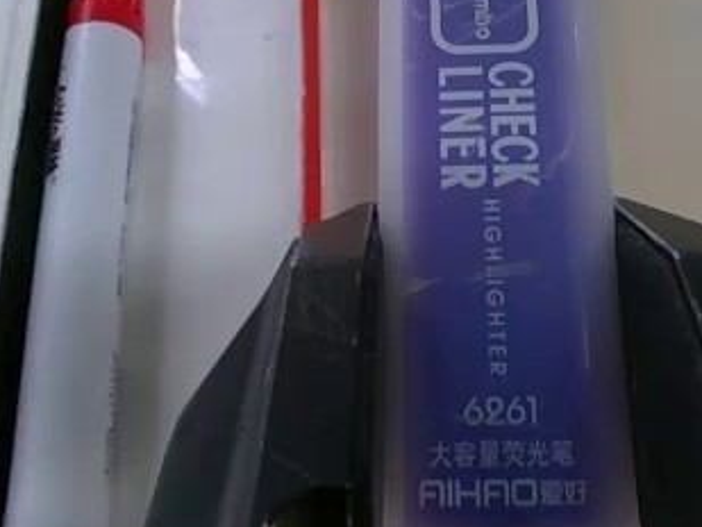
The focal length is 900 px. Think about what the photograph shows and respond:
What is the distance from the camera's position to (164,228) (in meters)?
0.15

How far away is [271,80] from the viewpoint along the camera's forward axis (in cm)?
15.5

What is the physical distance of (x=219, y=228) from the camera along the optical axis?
0.15 metres

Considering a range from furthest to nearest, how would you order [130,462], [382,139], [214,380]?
[130,462] → [382,139] → [214,380]

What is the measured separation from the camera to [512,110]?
92 mm

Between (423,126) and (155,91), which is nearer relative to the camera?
(423,126)

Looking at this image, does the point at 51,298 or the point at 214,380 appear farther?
the point at 51,298

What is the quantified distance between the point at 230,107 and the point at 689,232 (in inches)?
3.61

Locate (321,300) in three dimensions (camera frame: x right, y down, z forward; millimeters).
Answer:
(-3, 3, 81)

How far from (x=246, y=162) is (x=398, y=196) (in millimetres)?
63

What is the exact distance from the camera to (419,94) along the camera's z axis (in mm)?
95

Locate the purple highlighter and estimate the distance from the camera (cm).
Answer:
[487,162], 9.1 cm

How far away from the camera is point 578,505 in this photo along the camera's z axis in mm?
82

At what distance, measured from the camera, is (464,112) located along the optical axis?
93 mm

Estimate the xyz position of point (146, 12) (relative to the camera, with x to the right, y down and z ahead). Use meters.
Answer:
(-0.038, -0.047, 0.166)

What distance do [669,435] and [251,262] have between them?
82 mm

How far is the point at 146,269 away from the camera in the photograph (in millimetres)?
148
